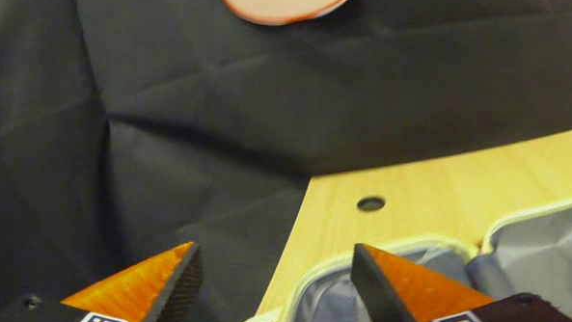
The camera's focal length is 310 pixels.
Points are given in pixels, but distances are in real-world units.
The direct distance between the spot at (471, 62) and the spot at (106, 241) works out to 837 mm.
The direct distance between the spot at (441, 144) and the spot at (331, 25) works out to 360 mm.
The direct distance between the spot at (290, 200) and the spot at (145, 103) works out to 422 mm.
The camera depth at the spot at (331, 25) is 490 mm.
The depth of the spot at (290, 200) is 714 mm.
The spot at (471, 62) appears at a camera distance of 478 mm.
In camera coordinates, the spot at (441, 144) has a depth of 600 mm.
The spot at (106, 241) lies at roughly 558 mm from the camera.
